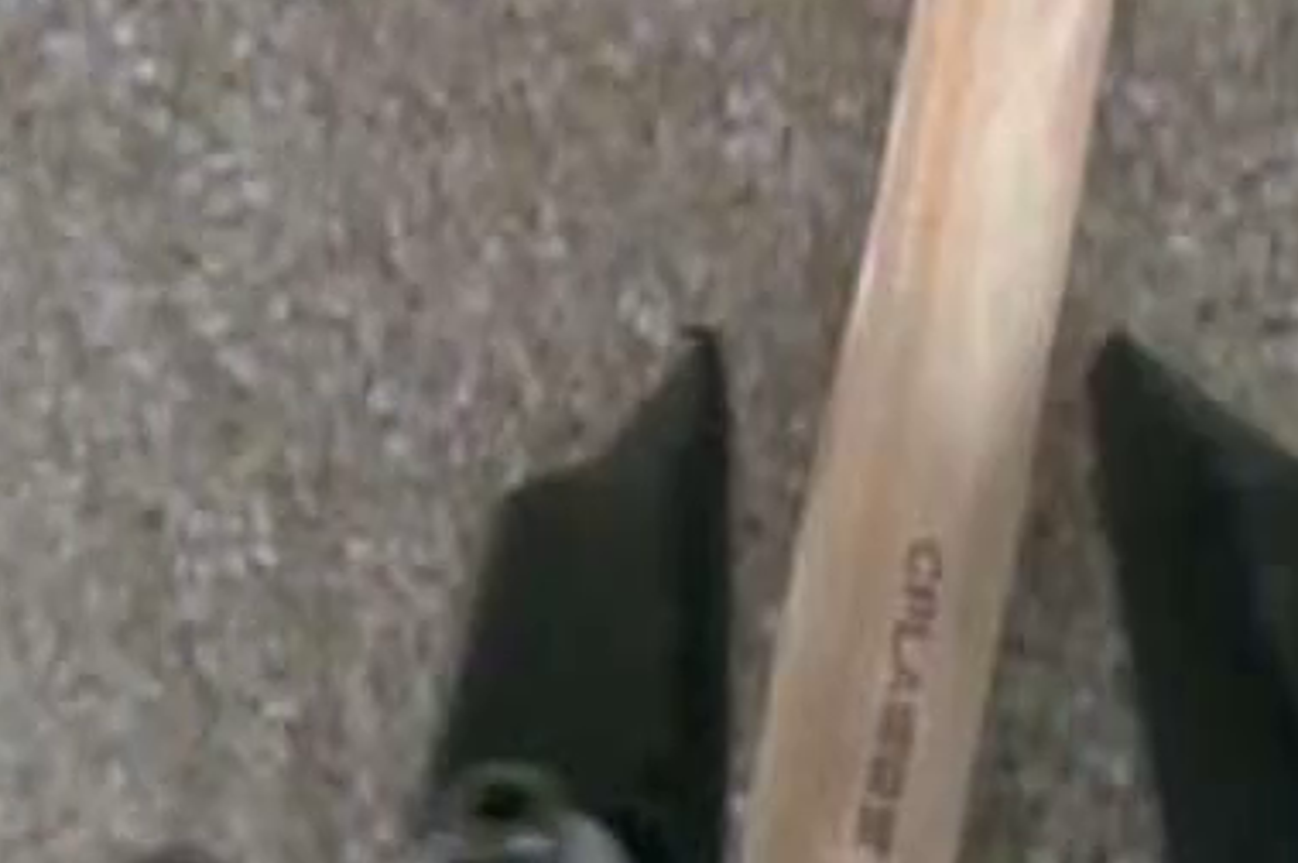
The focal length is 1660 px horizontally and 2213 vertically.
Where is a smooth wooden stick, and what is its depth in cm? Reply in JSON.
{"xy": [970, 179], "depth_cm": 14.1}
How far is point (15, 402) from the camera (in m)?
0.17
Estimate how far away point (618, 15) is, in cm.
15.8
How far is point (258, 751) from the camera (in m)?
0.16
